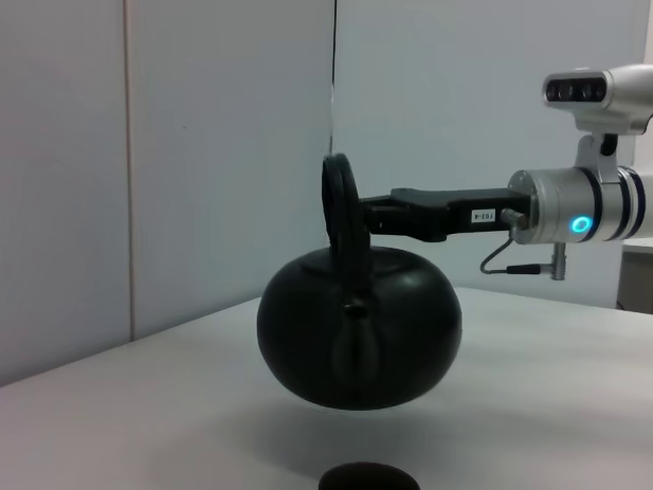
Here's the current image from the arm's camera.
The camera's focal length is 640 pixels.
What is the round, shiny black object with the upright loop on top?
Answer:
It looks like a black kettle or teapot.
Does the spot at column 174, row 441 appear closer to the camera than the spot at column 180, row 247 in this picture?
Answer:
yep
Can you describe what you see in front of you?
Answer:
A white and silver robot arm reaches in from the right, its black gripper at the handle of a round black kettle. The kettle is over a white surface, with pale grey panels behind it. Part of another dark, round object shows at the bottom edge.
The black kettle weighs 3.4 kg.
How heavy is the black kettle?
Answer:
3.4 kg
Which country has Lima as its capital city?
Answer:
Peru
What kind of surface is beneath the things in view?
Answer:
A plain white tabletop
